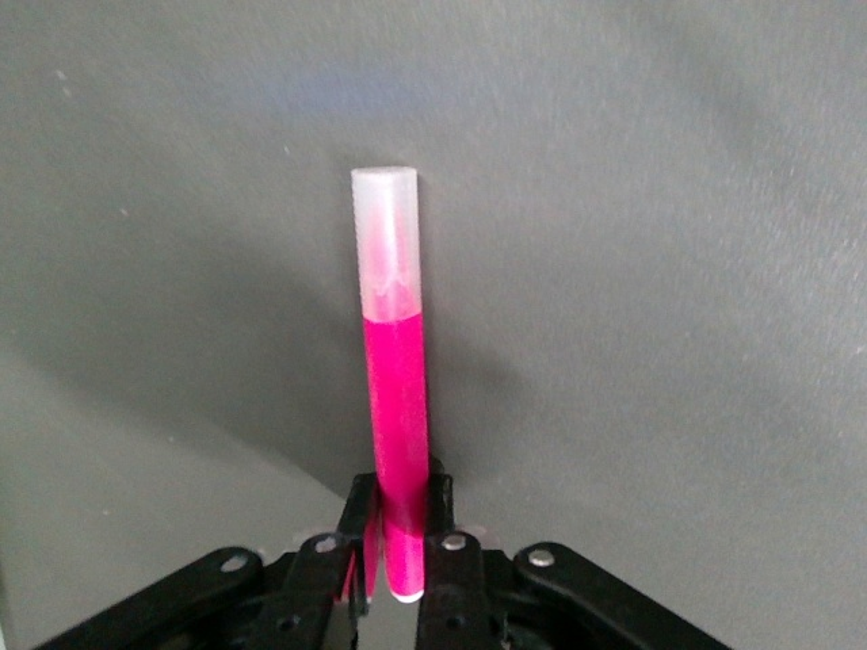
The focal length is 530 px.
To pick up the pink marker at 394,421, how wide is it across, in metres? It's about 0.014 metres across.
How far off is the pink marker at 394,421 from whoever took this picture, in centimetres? It's roughly 13.4 centimetres from the lens.
